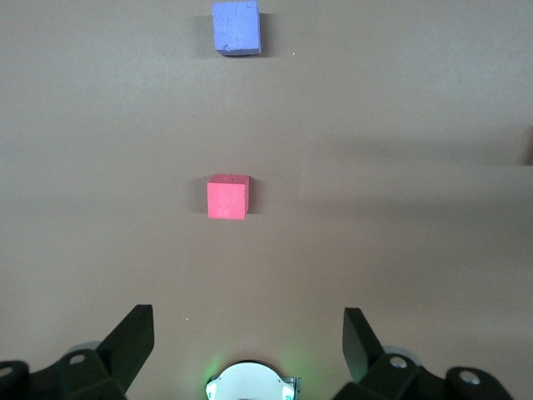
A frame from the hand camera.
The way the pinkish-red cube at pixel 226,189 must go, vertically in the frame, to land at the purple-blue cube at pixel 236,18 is up.
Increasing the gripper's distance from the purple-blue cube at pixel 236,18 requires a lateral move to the right.
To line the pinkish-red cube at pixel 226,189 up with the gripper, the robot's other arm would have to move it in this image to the right.
